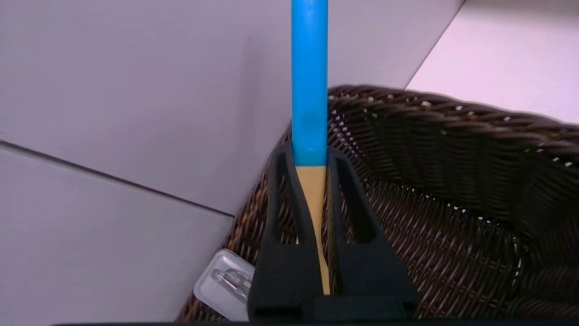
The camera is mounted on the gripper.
[INFO] the blue-handled spatula @ <309, 81> z-depth: 0.116 metres
[INFO] deeper object, point <380, 217> vs point <524, 209>: Point <380, 217>
[INFO] depth order point <105, 49> vs point <211, 238> - farther: Point <211, 238>
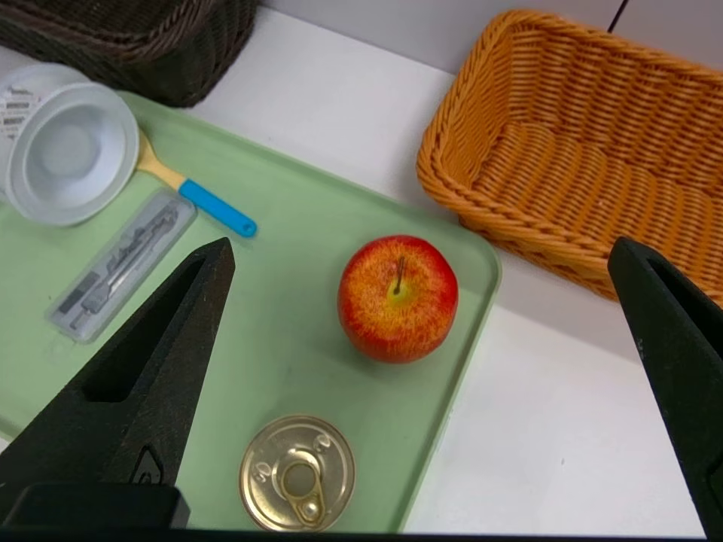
[INFO] point <355, 388> z-depth: 0.333 metres
[INFO] deeper object, the apple @ <398, 298> vs point <651, 354>: The apple @ <398, 298>
[INFO] depth order point <74, 60> vs point <293, 383> - farther: Point <74, 60>
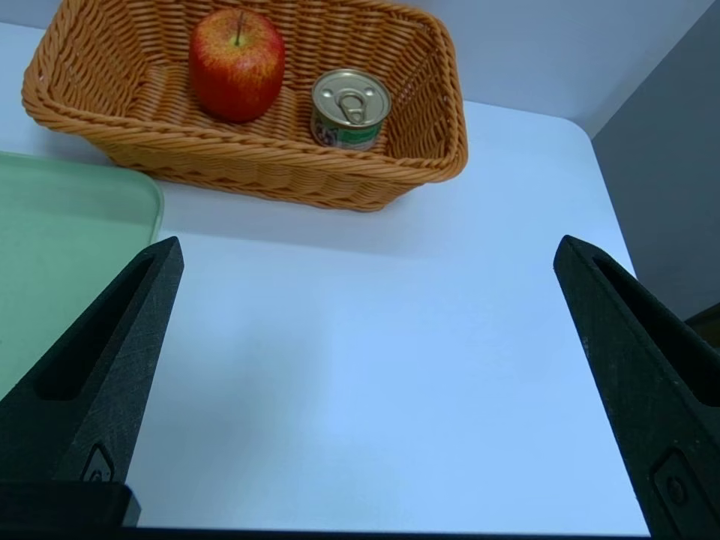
[INFO] point <646, 462> z-depth: 0.086 metres
[INFO] deeper object, point <716, 171> vs point <450, 60>: Point <716, 171>
[INFO] depth order point <217, 137> vs point <466, 331> - farther: Point <466, 331>
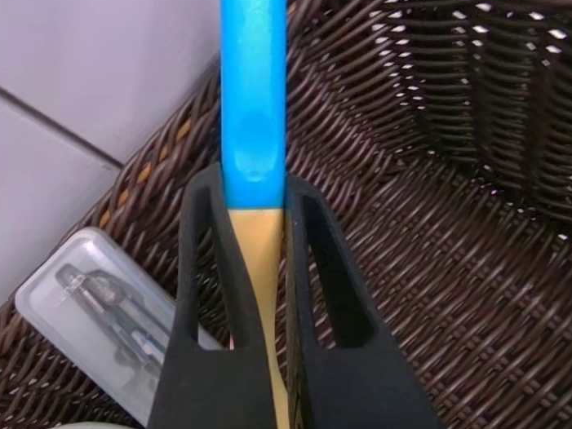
[INFO] the small utensil @ <252, 48> z-depth: 0.117 metres
[INFO] deeper object, point <341, 66> vs point <238, 29>: Point <341, 66>
[INFO] depth order point <31, 417> vs the flat grey case @ <95, 305> - farther: Point <31, 417>
